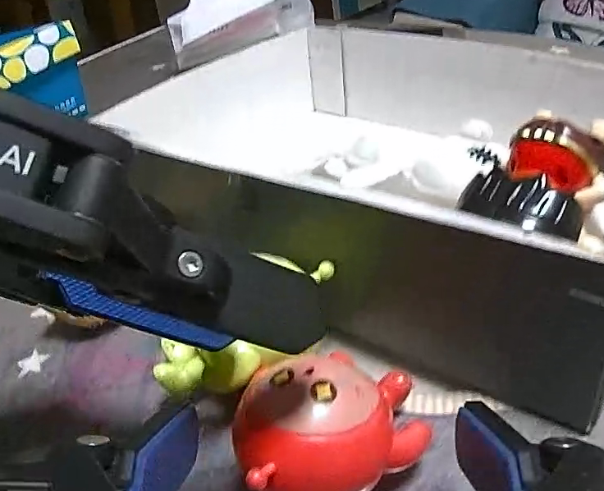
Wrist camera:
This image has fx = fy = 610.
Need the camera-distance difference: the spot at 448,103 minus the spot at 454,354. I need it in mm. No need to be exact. 166
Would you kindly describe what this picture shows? Black and blue gripper parts surround a shiny red toy and a green one on a dark cloth with a star pattern, next to a box holding white items and a glossy black, red and gold object.
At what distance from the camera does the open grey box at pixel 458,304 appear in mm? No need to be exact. 202
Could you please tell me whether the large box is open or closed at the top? The large box is open at the top.
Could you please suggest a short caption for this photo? A robot gripper reaches toward colourful toys beside a box.
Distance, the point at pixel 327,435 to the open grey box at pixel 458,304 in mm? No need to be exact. 70
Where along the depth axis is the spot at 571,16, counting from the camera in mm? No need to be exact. 1443
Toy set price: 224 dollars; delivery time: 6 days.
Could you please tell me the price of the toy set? The toy set costs 224 dollars.
